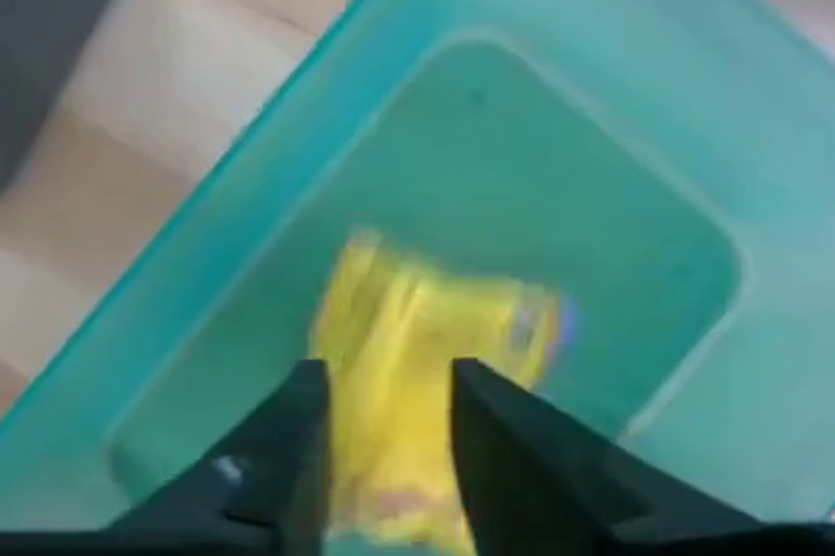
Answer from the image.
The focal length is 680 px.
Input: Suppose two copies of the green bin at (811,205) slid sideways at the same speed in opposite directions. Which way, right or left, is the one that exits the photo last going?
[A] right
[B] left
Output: B
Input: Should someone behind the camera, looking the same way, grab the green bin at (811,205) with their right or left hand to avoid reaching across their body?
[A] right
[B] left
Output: A
